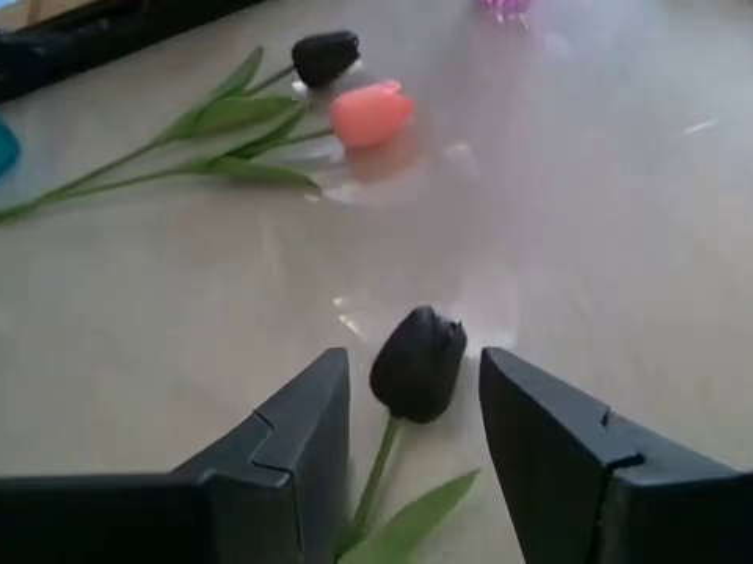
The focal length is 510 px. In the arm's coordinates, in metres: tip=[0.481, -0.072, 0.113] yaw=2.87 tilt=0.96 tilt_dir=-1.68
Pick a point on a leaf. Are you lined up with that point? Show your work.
Leaf: pixel (418, 511)
Spot straight below the gripper: (465, 478)
Error right in the image ≈ -0.018 m
Error up in the image ≈ -0.012 m
Image right, in the arm's axes = (cos(yaw), sin(yaw)) = (cos(2.87), sin(2.87)) = (-0.963, 0.268)
Image up, in the arm's axes = (-sin(yaw), cos(yaw)) = (-0.268, -0.963)
Move = error right × image right + error up × image up = -0.018 × (-0.963, 0.268) + (-0.012) × (-0.268, -0.963) = (0.021, 0.007) m
Goal = tip + move = (0.481, -0.072) + (0.021, 0.007) = (0.502, -0.065) m
Distance to move = √(0.021² + 0.007²) = 0.022 m
Lined up (within 0.02 m)? 0.022 ≥ 0.02, so no
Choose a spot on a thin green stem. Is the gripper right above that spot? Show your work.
Thin green stem: pixel (358, 525)
Spot straight below the gripper: (465, 478)
Error right in the image ≈ -0.044 m
Error up in the image ≈ -0.015 m
Image right, in the arm's axes = (cos(yaw), sin(yaw)) = (cos(2.87), sin(2.87)) = (-0.963, 0.268)
Image up, in the arm's axes = (-sin(yaw), cos(yaw)) = (-0.268, -0.963)
Move = error right × image right + error up × image up = -0.044 × (-0.963, 0.268) + (-0.015) × (-0.268, -0.963) = (0.046, 0.003) m
Goal = tip + move = (0.481, -0.072) + (0.046, 0.003) = (0.527, -0.069) m
Distance to move = √(0.046² + 0.003²) = 0.046 m
Lined up (within 0.02 m)? 0.046 ≥ 0.02, so no
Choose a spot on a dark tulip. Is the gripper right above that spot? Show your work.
Dark tulip: pixel (418, 362)
Spot straight below the gripper: (465, 478)
Error right in the image ≈ -0.013 m
Error up in the image ≈ 0.039 m
Image right, in the arm's axes = (cos(yaw), sin(yaw)) = (cos(2.87), sin(2.87)) = (-0.963, 0.268)
Image up, in the arm's axes = (-sin(yaw), cos(yaw)) = (-0.268, -0.963)
Move = error right × image right + error up × image up = -0.013 × (-0.963, 0.268) + 0.039 × (-0.268, -0.963) = (0.002, -0.041) m
Goal = tip + move = (0.481, -0.072) + (0.002, -0.041) = (0.483, -0.113) m
Distance to move = √(0.002² + (-0.041)²) = 0.041 m
Lined up (within 0.02 m)? 0.041 ≥ 0.02, so no
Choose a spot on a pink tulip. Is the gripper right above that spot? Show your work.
Pink tulip: pixel (372, 108)
Spot straight below the gripper: (465, 478)
Error right in the image ≈ -0.032 m
Error up in the image ≈ 0.198 m
Image right, in the arm's axes = (cos(yaw), sin(yaw)) = (cos(2.87), sin(2.87)) = (-0.963, 0.268)
Image up, in the arm's axes = (-sin(yaw), cos(yaw)) = (-0.268, -0.963)
Move = error right × image right + error up × image up = -0.032 × (-0.963, 0.268) + 0.198 × (-0.268, -0.963) = (-0.022, -0.199) m
Goal = tip + move = (0.481, -0.072) + (-0.022, -0.199) = (0.459, -0.271) m
Distance to move = √((-0.022)² + (-0.199)²) = 0.200 m
Lined up (within 0.02 m)? 0.200 ≥ 0.02, so no
